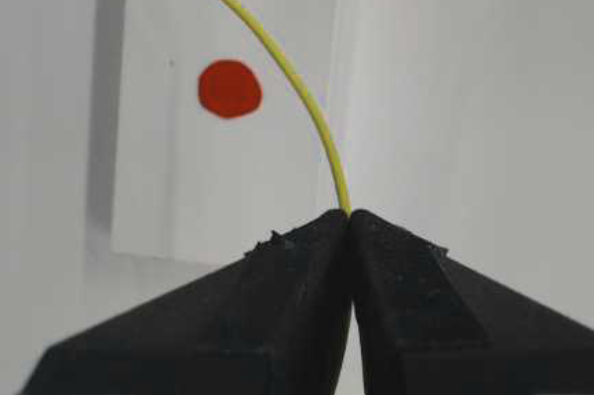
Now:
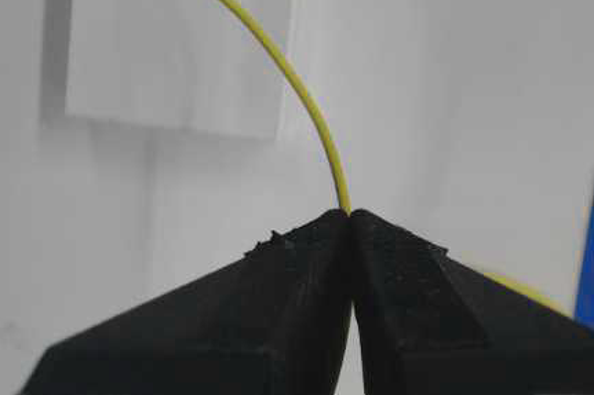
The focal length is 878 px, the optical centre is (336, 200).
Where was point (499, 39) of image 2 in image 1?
[519, 165]
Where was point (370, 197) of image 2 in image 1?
hidden
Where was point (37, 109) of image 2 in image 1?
[83, 240]
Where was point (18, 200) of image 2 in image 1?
[65, 323]
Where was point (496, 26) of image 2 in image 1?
[516, 154]
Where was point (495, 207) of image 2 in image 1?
hidden
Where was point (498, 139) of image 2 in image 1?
[519, 259]
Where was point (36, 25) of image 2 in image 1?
[81, 163]
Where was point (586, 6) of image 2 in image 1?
out of view
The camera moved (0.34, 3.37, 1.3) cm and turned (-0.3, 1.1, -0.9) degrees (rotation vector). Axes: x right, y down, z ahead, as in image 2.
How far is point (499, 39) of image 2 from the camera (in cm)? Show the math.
Match in image 1: (519, 165)
Lens distortion: small
Corrected for the turn = (519, 165) rotated by (0.3, -1.1, 0.9) degrees = (502, 163)
Parallax in y = 163 − 39 = 124 px
Pixels from centre = 163 − 200 = -37 px
Depth = (focal length × move down − pixels from centre × move ahead) / parallax = (878 × 3.37 − (-37) × 1.3) / 124 = (2958.86 − (-48.1)) / 124 = 3006.96 / 124 = 24.2 cm
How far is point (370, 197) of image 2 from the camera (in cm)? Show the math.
Match in image 1: hidden, so can't triangulate
Depth ≈ 24.9 cm
